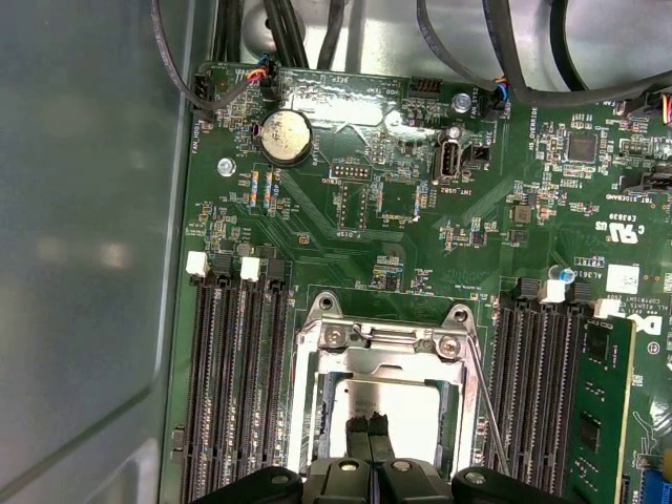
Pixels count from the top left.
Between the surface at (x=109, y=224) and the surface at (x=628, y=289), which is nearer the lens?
That would be the surface at (x=109, y=224).
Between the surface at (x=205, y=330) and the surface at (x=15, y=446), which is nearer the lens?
That would be the surface at (x=15, y=446).
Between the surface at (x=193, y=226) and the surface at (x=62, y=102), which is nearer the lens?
That would be the surface at (x=62, y=102).
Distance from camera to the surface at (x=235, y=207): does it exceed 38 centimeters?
No
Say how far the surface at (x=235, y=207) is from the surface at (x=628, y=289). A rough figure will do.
The distance is about 17 centimeters.
